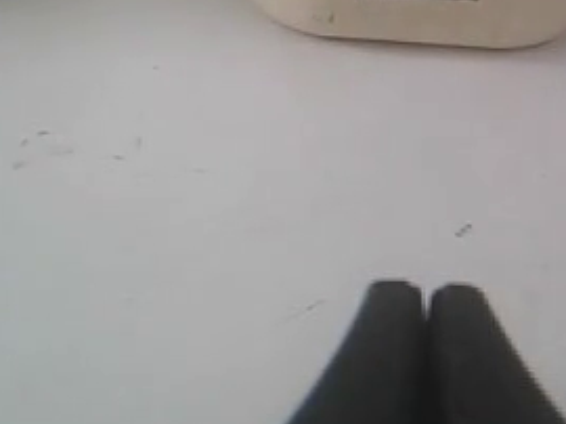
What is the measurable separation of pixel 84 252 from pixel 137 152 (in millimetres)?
53

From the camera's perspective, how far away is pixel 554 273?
346 mm

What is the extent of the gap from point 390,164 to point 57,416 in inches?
5.76

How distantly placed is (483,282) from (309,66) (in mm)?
141

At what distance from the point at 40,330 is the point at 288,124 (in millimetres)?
124

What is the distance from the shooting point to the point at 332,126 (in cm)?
41.1

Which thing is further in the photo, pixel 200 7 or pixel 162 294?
pixel 200 7

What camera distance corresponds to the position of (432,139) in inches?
15.75

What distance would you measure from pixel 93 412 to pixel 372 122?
15.5 cm

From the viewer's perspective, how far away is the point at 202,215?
1.244 ft

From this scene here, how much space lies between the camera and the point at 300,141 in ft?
1.331

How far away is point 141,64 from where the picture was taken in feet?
1.477

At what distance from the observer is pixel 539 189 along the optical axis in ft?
1.233

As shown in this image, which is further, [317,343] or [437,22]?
[437,22]

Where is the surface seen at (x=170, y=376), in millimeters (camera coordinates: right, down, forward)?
(-33, 48, 328)

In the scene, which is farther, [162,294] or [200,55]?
[200,55]

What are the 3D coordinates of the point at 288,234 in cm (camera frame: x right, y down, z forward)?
(0.2, 0.8, 36.9)

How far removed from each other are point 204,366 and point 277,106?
13.0 centimetres

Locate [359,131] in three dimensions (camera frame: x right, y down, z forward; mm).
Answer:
(30, -31, 407)

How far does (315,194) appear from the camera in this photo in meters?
0.382

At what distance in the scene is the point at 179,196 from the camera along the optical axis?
0.387 m
